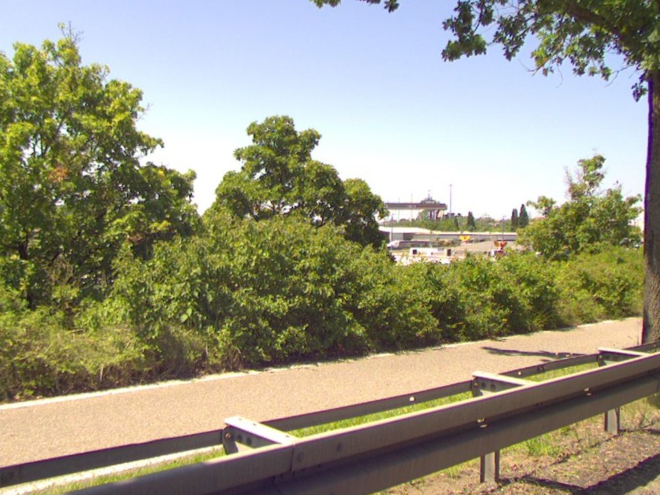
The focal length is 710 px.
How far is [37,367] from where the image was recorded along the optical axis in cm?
612

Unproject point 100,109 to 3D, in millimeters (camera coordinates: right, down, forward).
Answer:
(-3014, -1752, 8980)

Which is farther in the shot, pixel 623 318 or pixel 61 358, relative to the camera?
pixel 623 318

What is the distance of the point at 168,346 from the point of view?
710 centimetres

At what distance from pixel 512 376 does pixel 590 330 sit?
254 inches

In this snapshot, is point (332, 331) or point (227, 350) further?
point (332, 331)

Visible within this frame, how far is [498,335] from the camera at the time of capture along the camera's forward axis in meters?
11.8

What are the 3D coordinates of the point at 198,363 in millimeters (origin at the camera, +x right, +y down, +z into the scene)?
(-1388, 1182, 7352)

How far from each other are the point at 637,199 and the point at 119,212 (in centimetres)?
2329

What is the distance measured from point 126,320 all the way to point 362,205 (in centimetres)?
1225

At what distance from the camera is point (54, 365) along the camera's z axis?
601 centimetres

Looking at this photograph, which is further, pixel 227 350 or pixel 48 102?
pixel 48 102

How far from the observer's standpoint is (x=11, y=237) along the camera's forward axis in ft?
30.7

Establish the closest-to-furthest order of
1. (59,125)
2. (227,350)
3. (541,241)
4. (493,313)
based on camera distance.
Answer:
(227,350), (59,125), (493,313), (541,241)

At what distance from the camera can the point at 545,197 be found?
2728cm

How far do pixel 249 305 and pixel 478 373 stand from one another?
8.83 ft

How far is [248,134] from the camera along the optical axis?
1861 cm

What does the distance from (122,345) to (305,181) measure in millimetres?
10708

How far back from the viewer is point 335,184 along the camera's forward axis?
17.0 meters

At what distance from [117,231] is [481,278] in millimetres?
6842

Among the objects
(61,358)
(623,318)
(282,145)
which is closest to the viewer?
(61,358)

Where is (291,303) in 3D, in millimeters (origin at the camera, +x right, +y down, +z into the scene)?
(-461, 629, 8287)

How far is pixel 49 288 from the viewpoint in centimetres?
814
